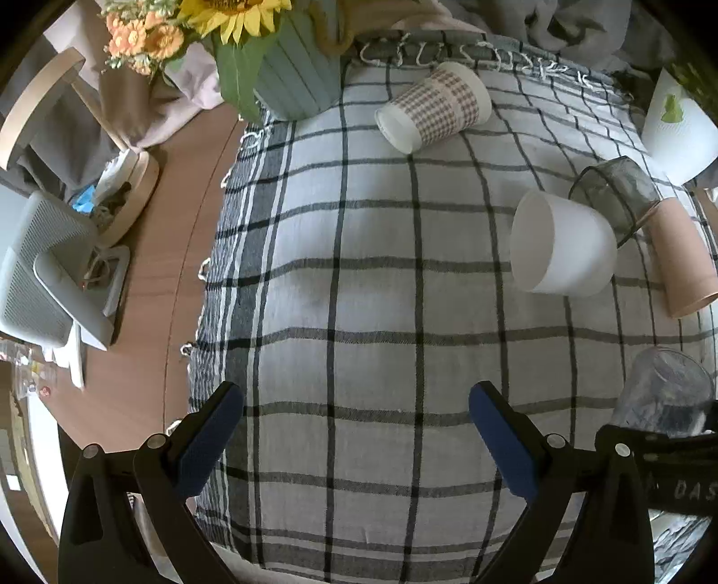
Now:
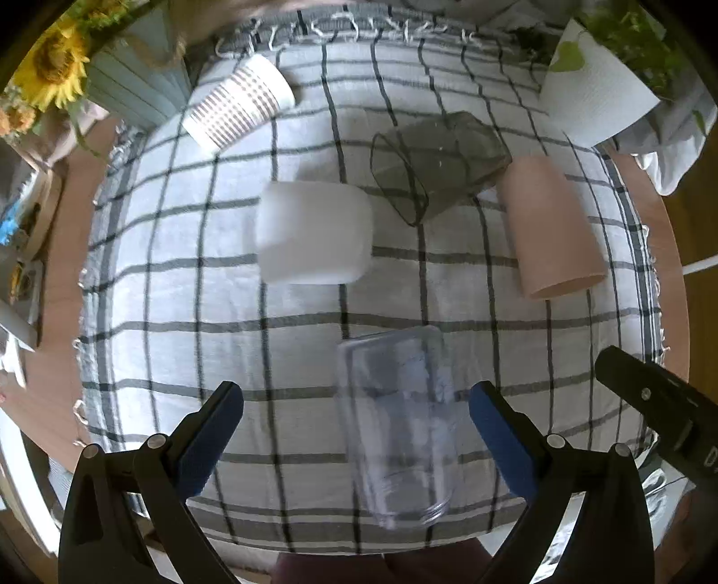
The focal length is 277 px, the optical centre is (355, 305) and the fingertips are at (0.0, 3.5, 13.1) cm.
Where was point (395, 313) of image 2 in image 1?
[602, 328]
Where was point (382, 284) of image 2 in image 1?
[593, 302]
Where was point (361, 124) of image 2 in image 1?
[541, 153]
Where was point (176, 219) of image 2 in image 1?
[374, 212]
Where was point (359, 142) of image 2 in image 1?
[548, 170]
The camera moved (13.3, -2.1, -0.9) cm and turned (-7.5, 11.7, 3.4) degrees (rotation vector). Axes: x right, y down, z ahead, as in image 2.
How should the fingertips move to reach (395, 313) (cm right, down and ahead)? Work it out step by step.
In image 1: (602, 328)
Lens distortion: too large to triangulate
Depth ~ 19.8 cm
Right of the camera = (x - centre x) * depth / focal length = (395 - 355) * 19.8 / 277 = 2.9 cm
Down from the camera = (y - centre y) * depth / focal length = (313 - 305) * 19.8 / 277 = 0.6 cm
From the fingertips = (right, down, depth) - fingertips = (2.9, 0.6, 19.8) - (0.0, 3.5, 13.1) = (2.9, -2.9, 6.7) cm
Between the fingers? no
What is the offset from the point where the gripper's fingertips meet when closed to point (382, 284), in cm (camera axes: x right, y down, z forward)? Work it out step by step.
In image 1: (593, 302)
Lens distortion: too large to triangulate
Depth ~ 20.1 cm
Right of the camera = (x - centre x) * depth / focal length = (382 - 355) * 20.1 / 277 = 2.0 cm
Down from the camera = (y - centre y) * depth / focal length = (284 - 305) * 20.1 / 277 = -1.5 cm
From the fingertips = (right, down, depth) - fingertips = (2.0, -1.5, 20.1) - (0.0, 3.5, 13.1) = (2.0, -5.0, 7.0) cm
Between the fingers? no
